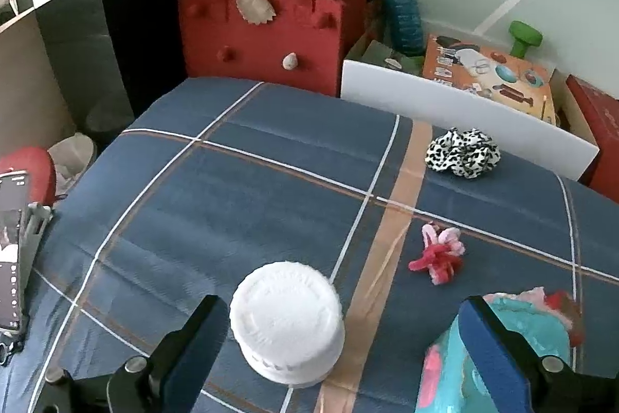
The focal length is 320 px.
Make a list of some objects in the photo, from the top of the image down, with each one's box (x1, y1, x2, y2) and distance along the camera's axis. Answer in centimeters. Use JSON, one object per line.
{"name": "green dumbbell", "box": [509, 21, 543, 59], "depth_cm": 47.7}
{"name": "white box", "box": [341, 59, 599, 180], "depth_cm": 38.6}
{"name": "black white spotted scrunchie", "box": [425, 128, 501, 179], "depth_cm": 32.0}
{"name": "white round container", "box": [230, 262, 344, 388], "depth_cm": 13.1}

